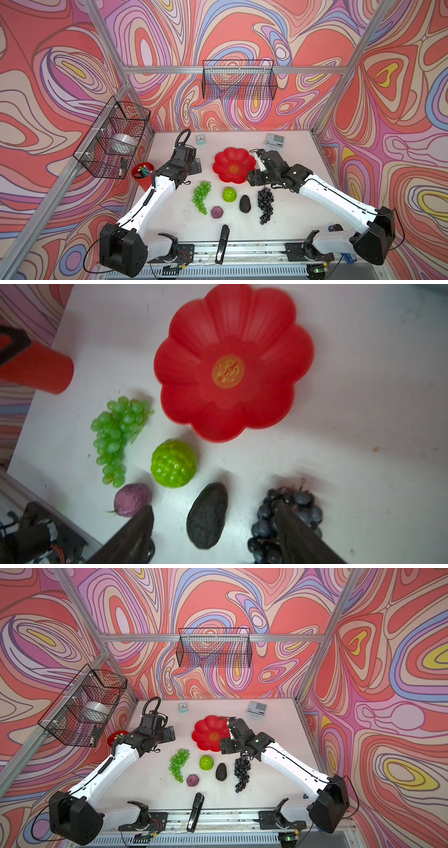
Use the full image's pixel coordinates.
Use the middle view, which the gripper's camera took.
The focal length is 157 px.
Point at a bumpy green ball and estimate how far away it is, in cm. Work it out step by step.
Location: (173, 463)
Endpoints: (151, 459), (196, 467)
Size in the image = √((196 − 151)² + (467 − 459)²) = 46 px
Actual size ≈ 7.2 cm
Depth = focal length × actual size ÷ size in the image = 157 × 7.2 ÷ 46 = 24.6 cm
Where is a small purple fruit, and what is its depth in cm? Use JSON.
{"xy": [132, 500], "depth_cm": 26.9}
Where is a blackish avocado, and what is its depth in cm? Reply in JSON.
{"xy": [207, 516], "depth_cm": 22.5}
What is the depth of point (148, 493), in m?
0.299
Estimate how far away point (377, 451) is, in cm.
22.7
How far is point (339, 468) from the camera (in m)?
0.236
